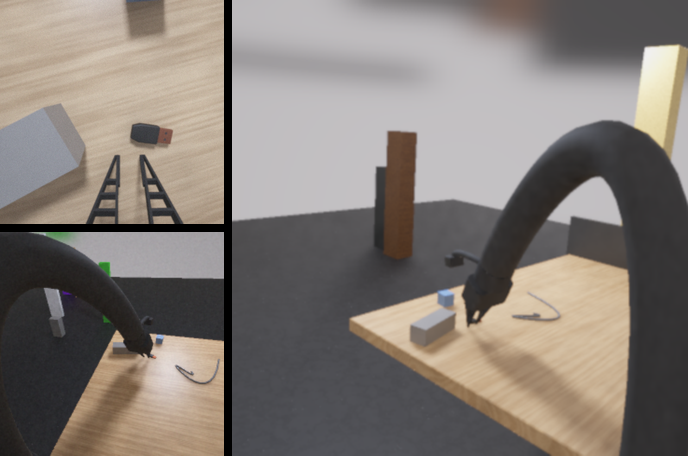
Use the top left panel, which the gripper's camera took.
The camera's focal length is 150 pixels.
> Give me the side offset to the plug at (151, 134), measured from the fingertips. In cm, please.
Something like 1.7cm to the right.
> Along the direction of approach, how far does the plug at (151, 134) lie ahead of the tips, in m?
Close to 0.008m.
